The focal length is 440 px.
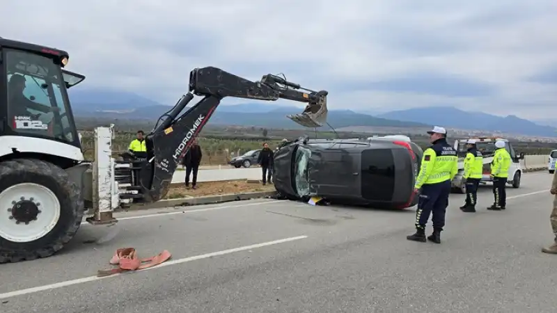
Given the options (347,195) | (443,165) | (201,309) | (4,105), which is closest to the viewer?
(201,309)

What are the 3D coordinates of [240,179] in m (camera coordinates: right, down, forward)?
(-1.48, 0.88, 17.22)

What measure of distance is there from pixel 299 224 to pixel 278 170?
12.5 feet

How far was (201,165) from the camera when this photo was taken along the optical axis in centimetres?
2897

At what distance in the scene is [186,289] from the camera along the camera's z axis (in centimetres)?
458

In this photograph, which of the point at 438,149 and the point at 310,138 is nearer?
the point at 438,149

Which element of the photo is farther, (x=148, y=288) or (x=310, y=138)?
(x=310, y=138)

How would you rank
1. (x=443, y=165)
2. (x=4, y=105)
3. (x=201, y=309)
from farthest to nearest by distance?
(x=443, y=165), (x=4, y=105), (x=201, y=309)

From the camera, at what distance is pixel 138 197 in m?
7.11

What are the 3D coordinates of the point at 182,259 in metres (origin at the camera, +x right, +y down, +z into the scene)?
(-1.25, 1.34, 5.71)

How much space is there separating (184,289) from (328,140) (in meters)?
7.77

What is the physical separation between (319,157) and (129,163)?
17.7ft

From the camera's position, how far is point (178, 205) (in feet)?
35.6

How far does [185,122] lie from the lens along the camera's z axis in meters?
7.80

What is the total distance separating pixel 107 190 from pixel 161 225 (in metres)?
1.86

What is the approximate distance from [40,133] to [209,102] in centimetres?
307

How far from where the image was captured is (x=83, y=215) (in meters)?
6.02

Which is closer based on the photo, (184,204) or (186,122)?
(186,122)

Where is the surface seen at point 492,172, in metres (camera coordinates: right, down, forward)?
(5.69, 0.42, 11.75)

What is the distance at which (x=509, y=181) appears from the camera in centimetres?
1756

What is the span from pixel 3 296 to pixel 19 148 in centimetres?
206

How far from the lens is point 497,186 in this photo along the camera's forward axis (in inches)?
450

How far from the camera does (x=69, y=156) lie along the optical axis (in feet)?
19.8
